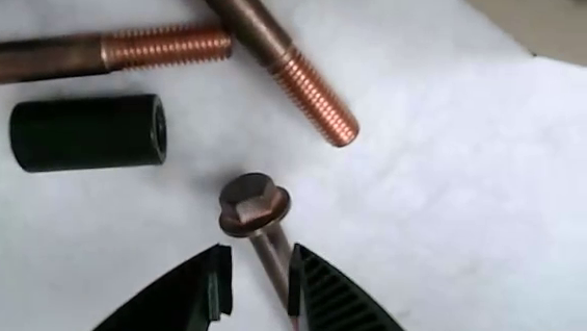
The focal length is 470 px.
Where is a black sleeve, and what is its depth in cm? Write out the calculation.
Location: (89, 133)
Endpoints: (85, 98), (90, 168)
Size in the image = √((90 − 85)² + (168 − 98)²) = 70 px
Real size ≈ 1.9 cm
Depth = focal length × real size ÷ size in the image = 470 × 1.9 ÷ 70 = 12.8 cm
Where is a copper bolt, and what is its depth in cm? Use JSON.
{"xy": [257, 207], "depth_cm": 13.6}
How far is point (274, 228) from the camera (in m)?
0.144
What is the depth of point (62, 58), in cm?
12.4
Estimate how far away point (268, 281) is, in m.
0.164
